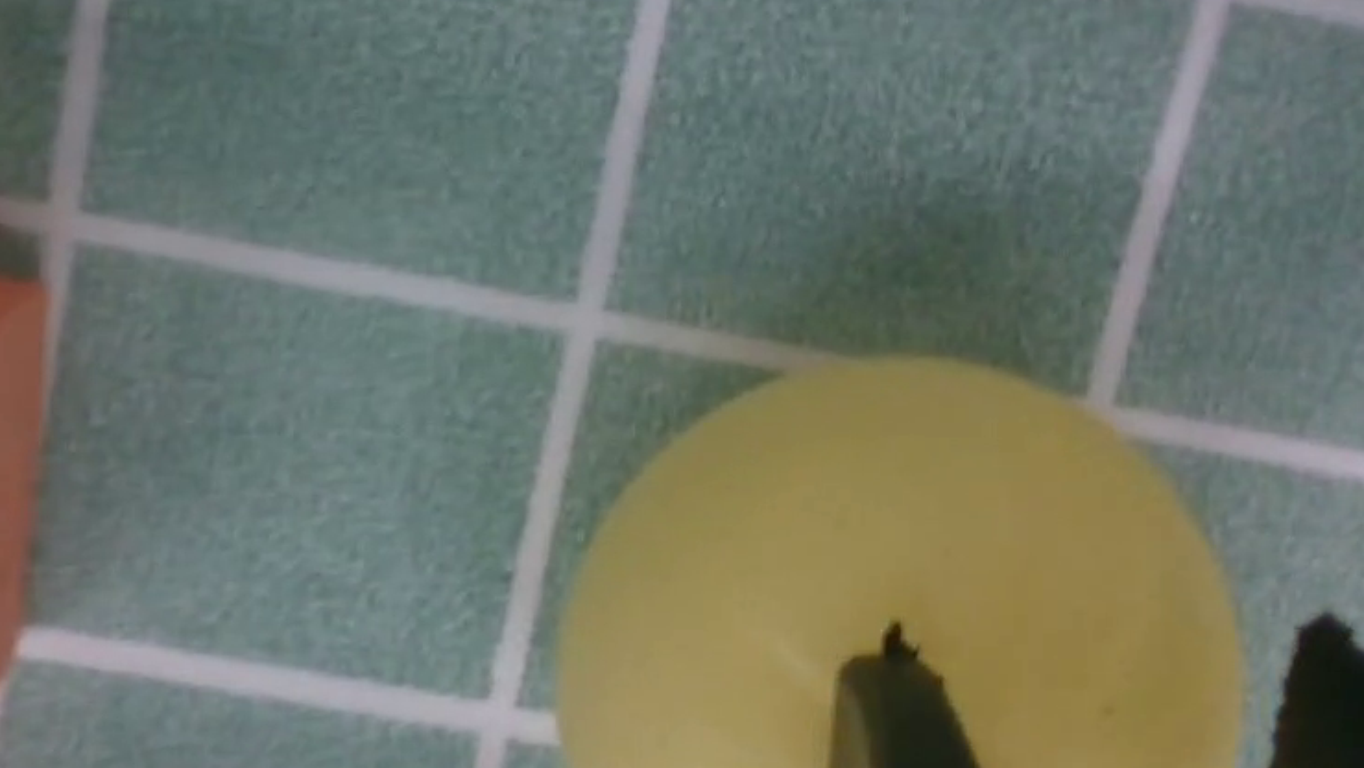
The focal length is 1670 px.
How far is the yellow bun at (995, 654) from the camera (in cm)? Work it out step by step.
True size ≈ 5.1 cm
Edge pixels: (564, 740), (1232, 607)
Apparent size = √((1232 - 564)² + (740 - 607)²) = 681 px
Distance = focal length × true size / apparent size = 1670 × 5.1 / 681 = 12.5 cm
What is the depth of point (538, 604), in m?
0.154
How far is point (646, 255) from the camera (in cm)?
14.7
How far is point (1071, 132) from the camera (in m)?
0.145
